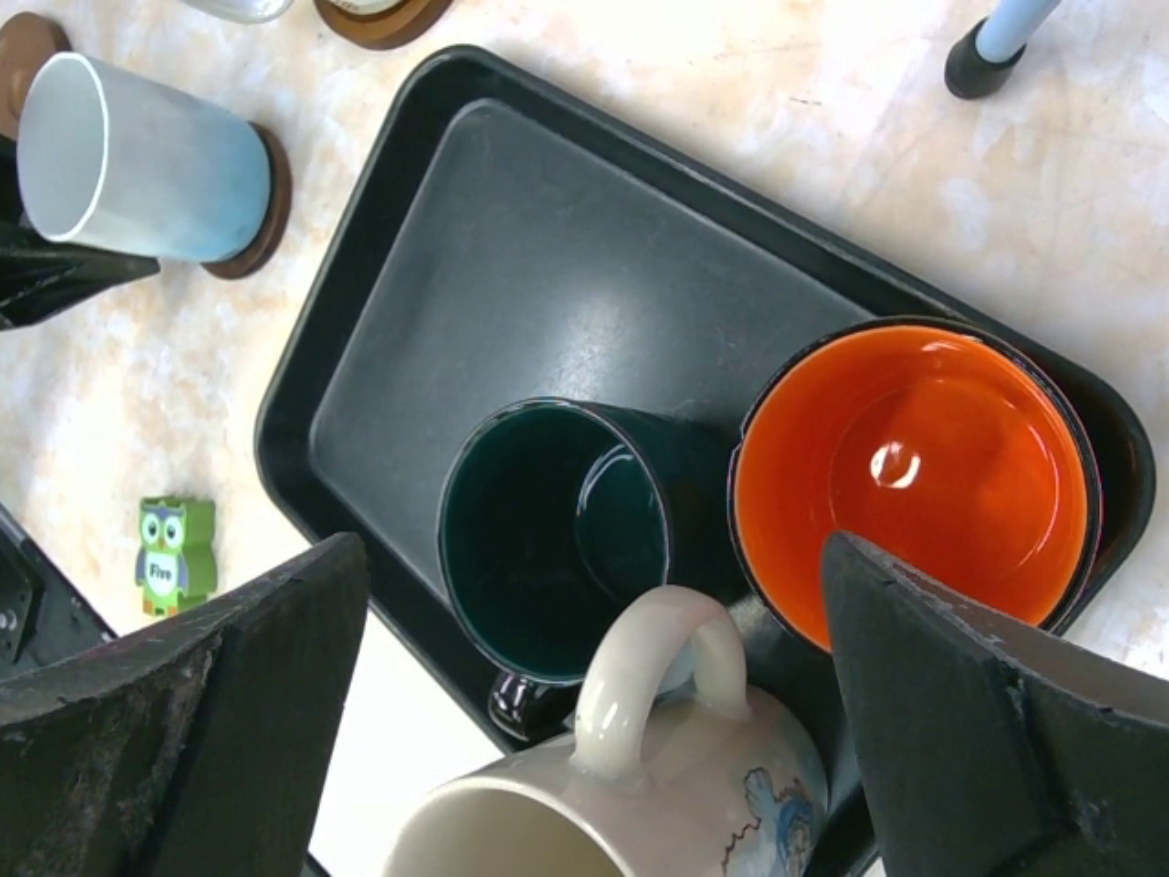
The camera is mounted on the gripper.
Should a gripper that must stay clear of the white cup at (143, 165) avoid moving left from the orange cup at (917, 448), as seen by the camera?
(A) no
(B) yes
B
Does nudging the dark green mug toward the left edge of the picture mean closing in on the orange cup at (917, 448) sideways?
(A) yes
(B) no
B
Suppose the white cup at (143, 165) was accidentally set down in the dark green mug's spot. To return it, should it go right or left in this view?
(A) right
(B) left
B
